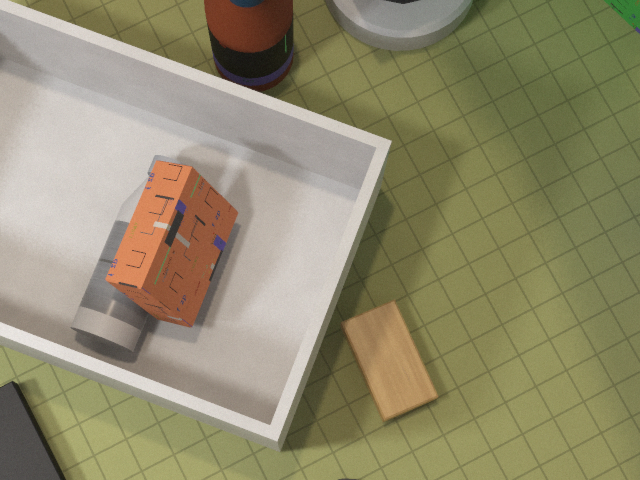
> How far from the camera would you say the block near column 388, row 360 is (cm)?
92.2
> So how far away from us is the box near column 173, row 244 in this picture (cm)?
87.3
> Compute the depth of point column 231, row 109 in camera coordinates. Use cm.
88.9
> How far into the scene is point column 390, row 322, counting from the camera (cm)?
92.8
